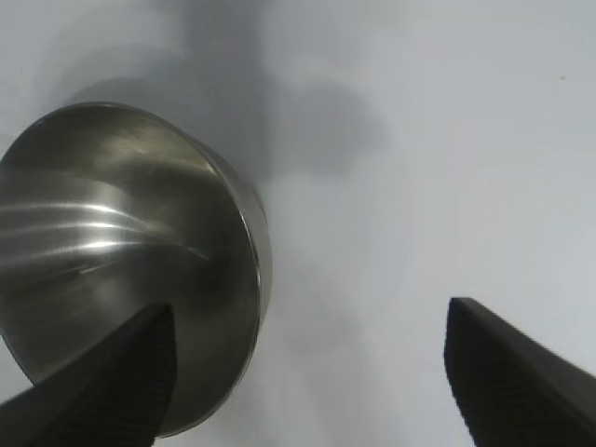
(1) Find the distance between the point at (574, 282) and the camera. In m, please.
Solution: about 0.291 metres
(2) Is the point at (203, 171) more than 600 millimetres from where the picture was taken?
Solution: no
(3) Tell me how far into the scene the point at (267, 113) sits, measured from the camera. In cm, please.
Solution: about 33.4 centimetres
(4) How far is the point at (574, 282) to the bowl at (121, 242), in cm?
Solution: about 31.1 centimetres
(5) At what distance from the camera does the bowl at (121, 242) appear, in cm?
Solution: about 36.6 centimetres
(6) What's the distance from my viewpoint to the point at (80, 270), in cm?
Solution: about 35.2 centimetres
